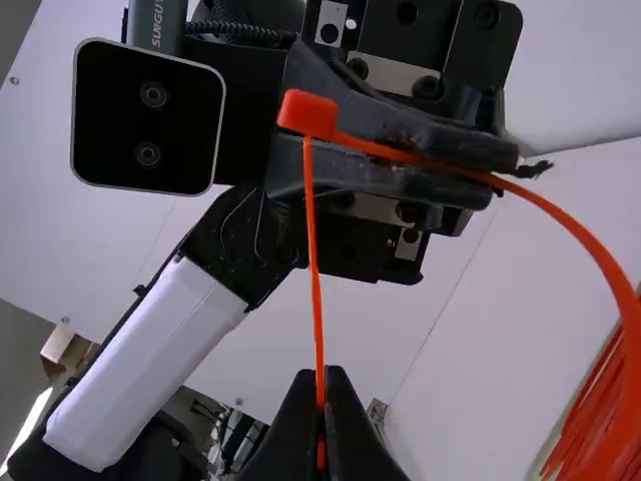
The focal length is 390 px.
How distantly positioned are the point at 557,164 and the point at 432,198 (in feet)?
2.636

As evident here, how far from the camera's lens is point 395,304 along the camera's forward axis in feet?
2.764

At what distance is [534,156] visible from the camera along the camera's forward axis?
0.828 meters

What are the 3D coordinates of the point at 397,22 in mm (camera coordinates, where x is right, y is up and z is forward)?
(23, 69, 121)

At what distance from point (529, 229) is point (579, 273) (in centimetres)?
17.4

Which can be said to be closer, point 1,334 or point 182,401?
point 182,401

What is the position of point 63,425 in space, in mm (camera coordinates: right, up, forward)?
(-178, -124, 267)

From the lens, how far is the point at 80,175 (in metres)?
0.114

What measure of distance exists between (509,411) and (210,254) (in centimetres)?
50.5

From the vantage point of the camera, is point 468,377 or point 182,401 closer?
point 468,377

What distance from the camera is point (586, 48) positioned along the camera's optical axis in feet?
1.665

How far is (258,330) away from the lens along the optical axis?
2.708 ft

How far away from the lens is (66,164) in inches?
29.81

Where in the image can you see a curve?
[602,266]

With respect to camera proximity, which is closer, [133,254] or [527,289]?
[527,289]

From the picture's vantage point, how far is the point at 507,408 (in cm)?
54.7

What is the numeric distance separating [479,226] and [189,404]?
6.216 ft

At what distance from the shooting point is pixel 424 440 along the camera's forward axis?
26.90 inches
